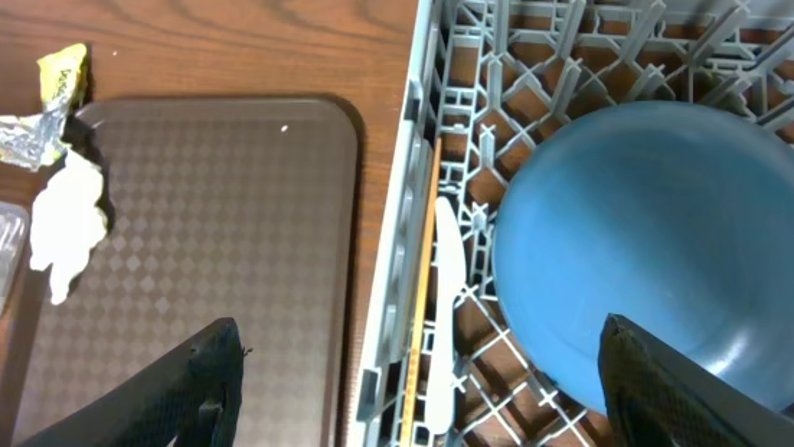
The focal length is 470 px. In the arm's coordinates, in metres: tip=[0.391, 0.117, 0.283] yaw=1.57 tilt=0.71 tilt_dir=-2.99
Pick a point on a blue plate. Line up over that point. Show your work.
Blue plate: pixel (673, 228)
Spot straight below the gripper: (472, 326)
Gap right in the image: about 0.108 m
Gap up in the image: about 0.051 m
Image right, in the arm's axes = (cos(yaw), sin(yaw)) = (cos(1.57), sin(1.57)) = (0.001, 1.000)
Image up, in the arm's axes = (-sin(yaw), cos(yaw)) = (-1.000, 0.001)
Move = gap right * image right + gap up * image up = 0.108 * (0.001, 1.000) + 0.051 * (-1.000, 0.001) = (-0.051, 0.108) m
New position = tip + move = (0.391, 0.117) + (-0.051, 0.108) = (0.340, 0.225) m
Distance to move = sqrt((-0.051)^2 + 0.108^2) = 0.119 m
Already lined up (within 0.02 m)? 0.119 >= 0.02, so no
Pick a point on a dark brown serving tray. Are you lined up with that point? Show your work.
Dark brown serving tray: pixel (231, 170)
Spot straight below the gripper: (472, 326)
Gap right in the image: about -0.215 m
Gap up in the image: about 0.133 m
Image right, in the arm's axes = (cos(yaw), sin(yaw)) = (cos(1.57), sin(1.57)) = (0.001, 1.000)
Image up, in the arm's axes = (-sin(yaw), cos(yaw)) = (-1.000, 0.001)
Move = gap right * image right + gap up * image up = -0.215 * (0.001, 1.000) + 0.133 * (-1.000, 0.001) = (-0.133, -0.215) m
New position = tip + move = (0.391, 0.117) + (-0.133, -0.215) = (0.258, -0.098) m
Distance to move = sqrt((-0.133)^2 + (-0.215)^2) = 0.253 m
Lined up (within 0.02 m)? 0.253 >= 0.02, so no
